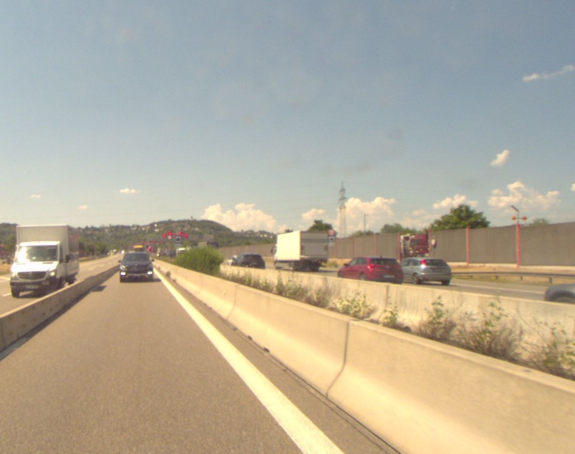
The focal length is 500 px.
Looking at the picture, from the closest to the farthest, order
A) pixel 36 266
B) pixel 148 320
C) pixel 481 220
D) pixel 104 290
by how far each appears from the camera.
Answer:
pixel 148 320 < pixel 36 266 < pixel 104 290 < pixel 481 220

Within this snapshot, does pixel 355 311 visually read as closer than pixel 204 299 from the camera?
Yes

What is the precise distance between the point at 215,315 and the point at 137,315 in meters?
2.18

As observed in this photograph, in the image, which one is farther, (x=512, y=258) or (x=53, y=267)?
(x=512, y=258)

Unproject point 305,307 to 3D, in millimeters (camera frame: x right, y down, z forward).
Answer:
(327, 2168, 14079)

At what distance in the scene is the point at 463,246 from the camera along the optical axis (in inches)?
2083

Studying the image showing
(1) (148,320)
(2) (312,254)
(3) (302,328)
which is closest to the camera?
(3) (302,328)

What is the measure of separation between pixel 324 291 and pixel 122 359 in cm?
772

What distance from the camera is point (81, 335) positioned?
9602 mm

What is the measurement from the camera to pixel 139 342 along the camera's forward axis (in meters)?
9.02

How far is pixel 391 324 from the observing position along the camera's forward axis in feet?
34.0

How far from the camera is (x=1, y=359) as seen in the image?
7.20 metres

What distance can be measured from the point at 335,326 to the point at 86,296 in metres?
11.2

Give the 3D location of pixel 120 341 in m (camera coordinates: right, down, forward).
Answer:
(-3.17, 2.17, 9.00)

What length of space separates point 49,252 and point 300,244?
94.9ft

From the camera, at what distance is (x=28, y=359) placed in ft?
23.7

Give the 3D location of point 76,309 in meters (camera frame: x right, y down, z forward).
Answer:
(-6.49, 2.52, 14.31)

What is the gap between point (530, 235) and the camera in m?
45.4

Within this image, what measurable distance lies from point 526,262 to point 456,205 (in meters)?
32.6

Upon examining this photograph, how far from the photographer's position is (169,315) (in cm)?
1294

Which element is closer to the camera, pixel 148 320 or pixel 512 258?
pixel 148 320

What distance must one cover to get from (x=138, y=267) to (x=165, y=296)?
8.58 meters

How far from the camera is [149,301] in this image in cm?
1660
